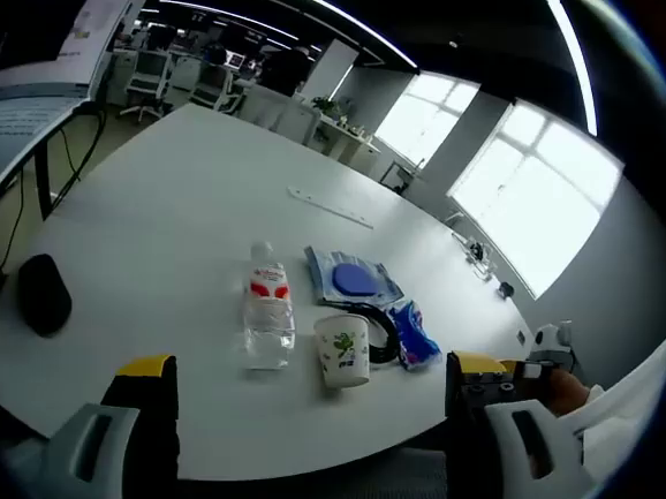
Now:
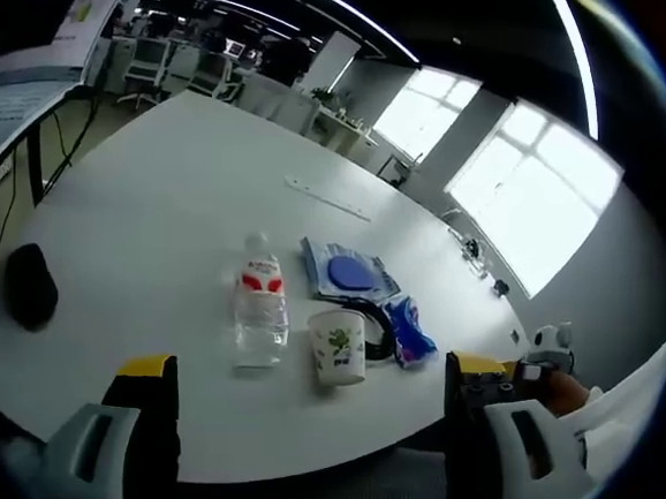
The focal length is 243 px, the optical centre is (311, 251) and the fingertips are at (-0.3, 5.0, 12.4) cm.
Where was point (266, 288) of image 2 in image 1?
[273, 294]
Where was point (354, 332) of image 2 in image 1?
[358, 335]
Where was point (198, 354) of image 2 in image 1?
[207, 358]
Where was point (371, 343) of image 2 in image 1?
[375, 347]
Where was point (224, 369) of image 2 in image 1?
[232, 372]
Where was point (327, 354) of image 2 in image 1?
[332, 357]
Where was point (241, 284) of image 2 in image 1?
[249, 291]
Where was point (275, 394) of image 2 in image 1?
[282, 397]
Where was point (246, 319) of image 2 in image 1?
[254, 325]
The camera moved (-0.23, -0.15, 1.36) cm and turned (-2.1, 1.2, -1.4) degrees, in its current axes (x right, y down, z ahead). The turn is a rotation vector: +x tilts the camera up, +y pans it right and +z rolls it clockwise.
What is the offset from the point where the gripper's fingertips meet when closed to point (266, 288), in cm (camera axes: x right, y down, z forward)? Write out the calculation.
In image 1: (273, 294)
Lens distortion: small
Corrected for the turn = (273, 294) rotated by (2.1, -1.2, 1.4) degrees = (267, 284)
Parallax in y = 284 - 288 = -4 px, too small to triangulate
Depth: about 25.1 cm
Right of the camera: about -4.8 cm
Down from the camera: about 3.9 cm
From the fingertips = (right, down, depth) - fingertips = (-4.8, 3.9, 25.1) - (-0.3, 5.0, 12.4) = (-4.5, -1.1, 12.7) cm
Is that point where the fingertips would close? no
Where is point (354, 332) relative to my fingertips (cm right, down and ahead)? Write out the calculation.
In image 1: (358, 335)
Lens distortion: small
Corrected for the turn = (358, 335) rotated by (2.1, -1.2, 1.4) degrees = (350, 326)
Parallax in y = 326 - 332 = -6 px, too small to triangulate
Depth: about 26.8 cm
Right of the camera: about 5.0 cm
Down from the camera: about 9.4 cm
From the fingertips = (right, down, depth) - fingertips = (5.0, 9.4, 26.8) - (-0.3, 5.0, 12.4) = (5.3, 4.4, 14.4) cm
Is that point where the fingertips would close? no
